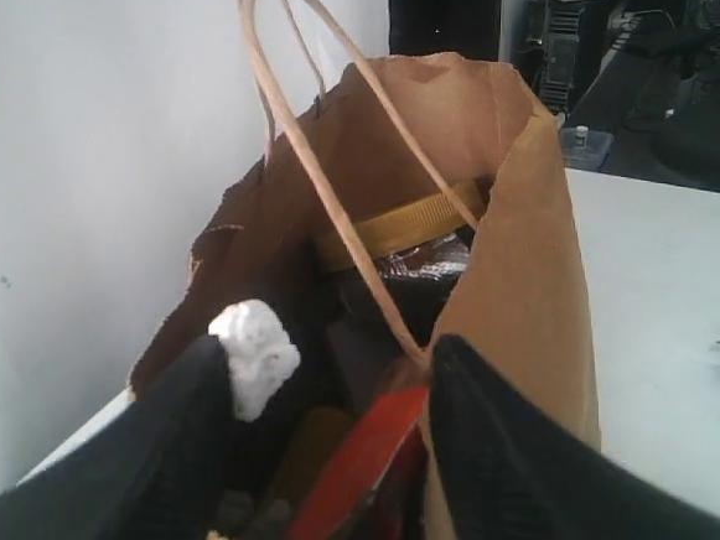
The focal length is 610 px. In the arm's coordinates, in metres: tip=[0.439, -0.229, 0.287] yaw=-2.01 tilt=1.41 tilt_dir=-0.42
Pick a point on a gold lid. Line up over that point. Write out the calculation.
Gold lid: at (417, 222)
Spot straight below the gripper: (351, 492)
Offset right in the image ≈ 0.035 m
Offset up in the image ≈ 0.165 m
Image right, in the arm's axes = (cos(yaw), sin(yaw)) = (cos(-2.01), sin(-2.01)) = (-0.425, -0.905)
Image up, in the arm's axes = (-sin(yaw), cos(yaw)) = (0.905, -0.425)
Move = offset right · image right + offset up · image up = 0.035 · (-0.425, -0.905) + 0.165 · (0.905, -0.425) = (0.134, -0.102) m
New position = tip + move = (0.439, -0.229) + (0.134, -0.102) = (0.573, -0.331) m
Length of the move = √(0.134² + (-0.102)²) = 0.168 m
Lined up before the move (within 0.02 m)? 0.168 ≥ 0.02, so no
